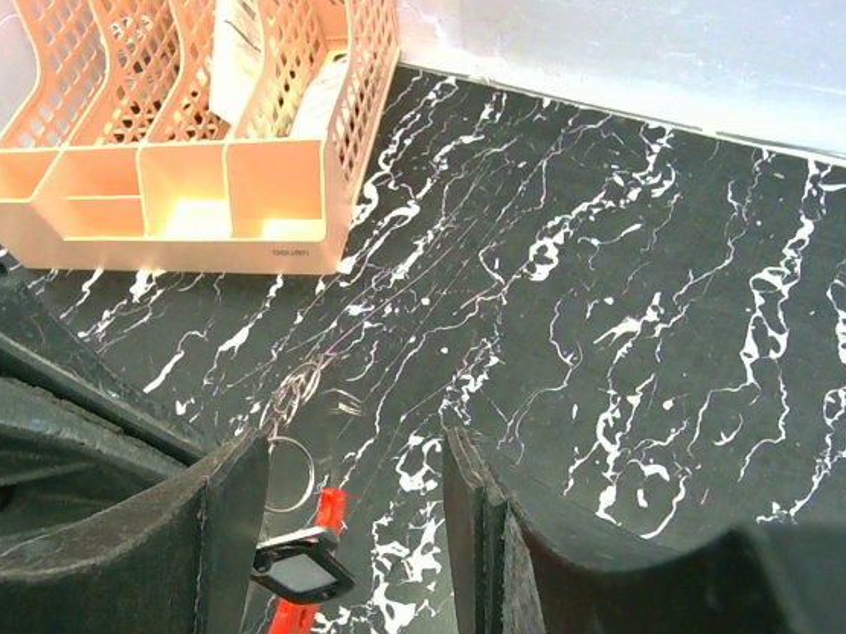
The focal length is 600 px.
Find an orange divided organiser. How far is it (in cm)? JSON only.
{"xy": [116, 171], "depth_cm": 51.1}
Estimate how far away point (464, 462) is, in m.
0.117
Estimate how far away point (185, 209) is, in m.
0.538
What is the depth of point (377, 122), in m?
0.583
